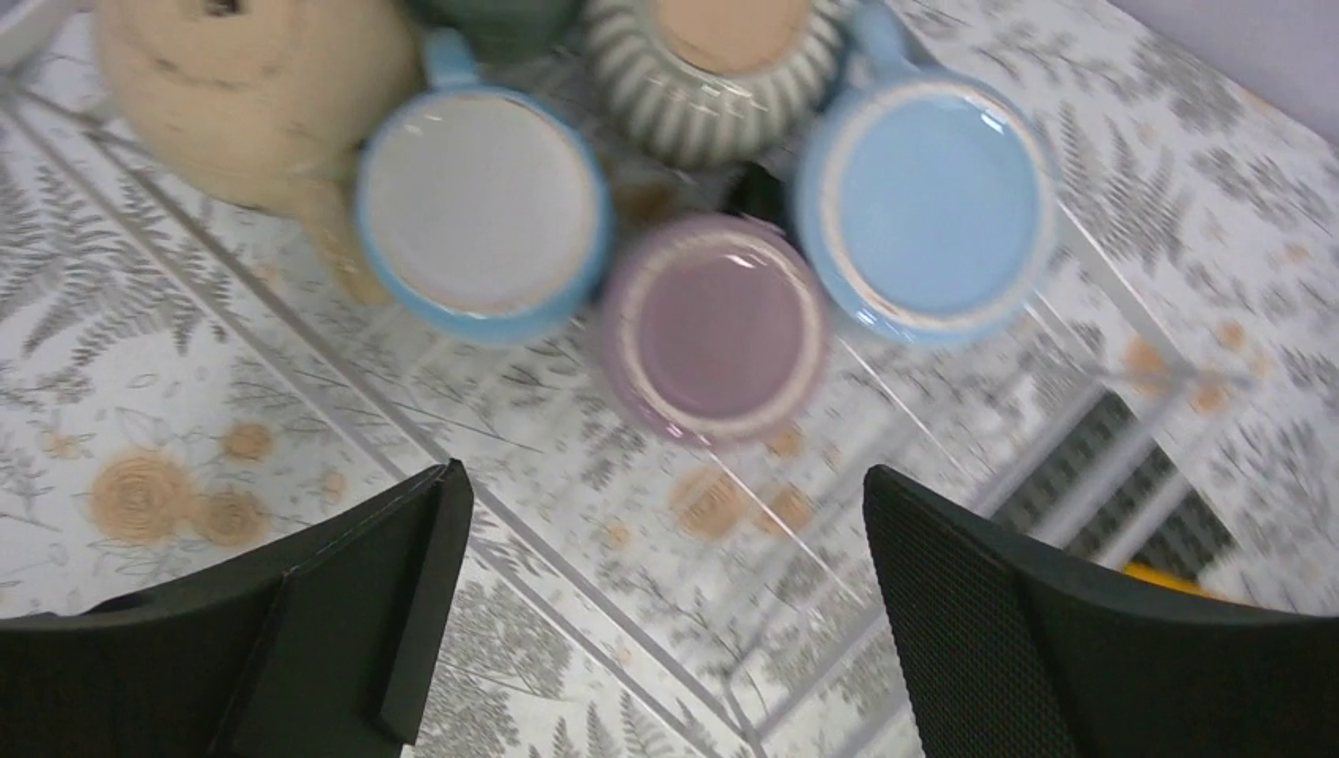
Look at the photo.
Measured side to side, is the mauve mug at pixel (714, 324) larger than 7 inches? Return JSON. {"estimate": false}
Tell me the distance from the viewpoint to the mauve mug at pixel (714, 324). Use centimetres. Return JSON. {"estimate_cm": 23.3}
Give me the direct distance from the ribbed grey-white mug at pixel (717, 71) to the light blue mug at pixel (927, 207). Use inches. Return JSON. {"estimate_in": 3.5}
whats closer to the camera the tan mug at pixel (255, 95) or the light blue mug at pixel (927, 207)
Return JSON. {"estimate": "tan mug"}
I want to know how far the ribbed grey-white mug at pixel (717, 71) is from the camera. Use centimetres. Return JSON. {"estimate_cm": 24.1}
